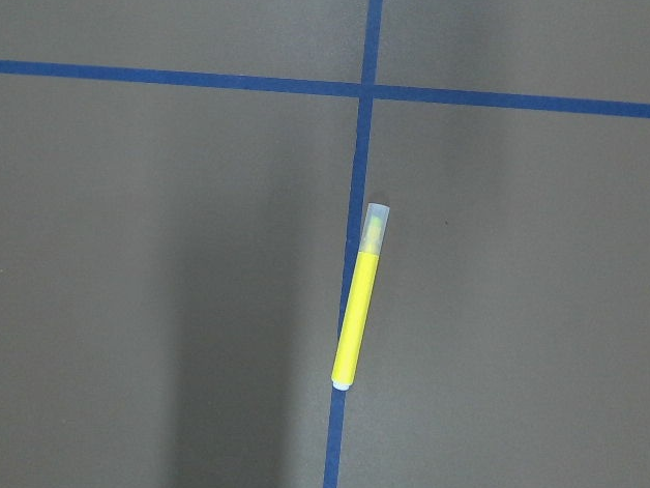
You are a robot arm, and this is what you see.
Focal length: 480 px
Prompt: What's the depth to pixel (x=469, y=391)?
Options: 180 mm | 345 mm
Response: 345 mm

Prompt: Estimate the camera's range to pixel (x=203, y=221).
Options: 222 mm | 356 mm
Response: 356 mm

Prompt: Give me the range from the camera to pixel (x=391, y=267).
Options: 348 mm | 126 mm | 210 mm
Response: 348 mm

Prompt: I need to know if pixel (x=22, y=34) is closer than 170 mm to the camera.
Options: No | Yes
Response: No

Prompt: What depth would a depth sensor at the camera report for pixel (x=203, y=39)?
Options: 356 mm | 248 mm
Response: 356 mm

